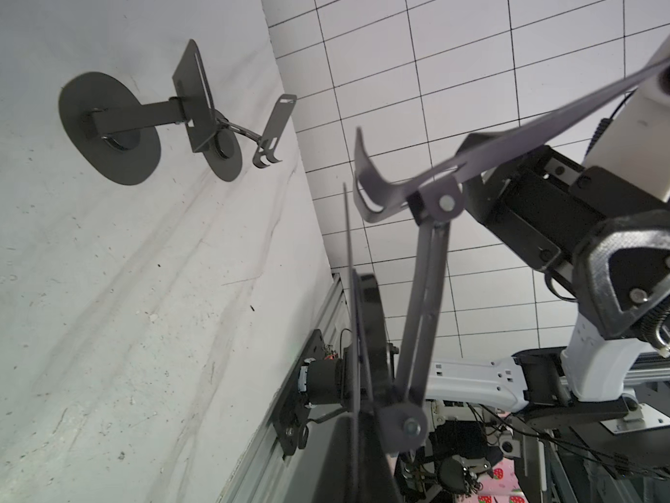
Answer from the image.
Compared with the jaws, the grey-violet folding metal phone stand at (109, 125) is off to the left.
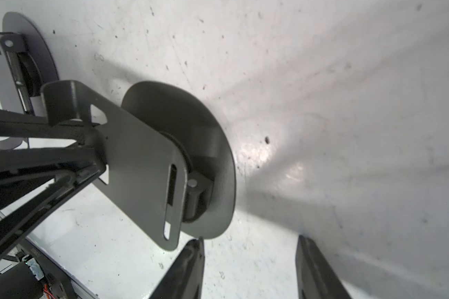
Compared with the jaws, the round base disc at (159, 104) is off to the left.
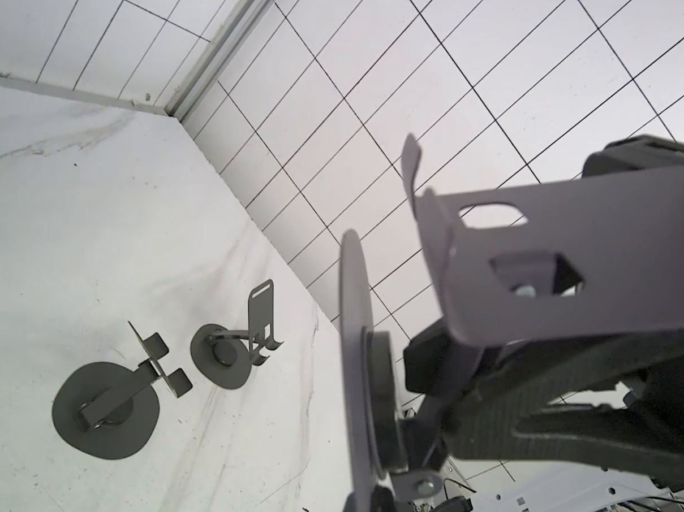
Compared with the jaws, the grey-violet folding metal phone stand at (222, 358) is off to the left.
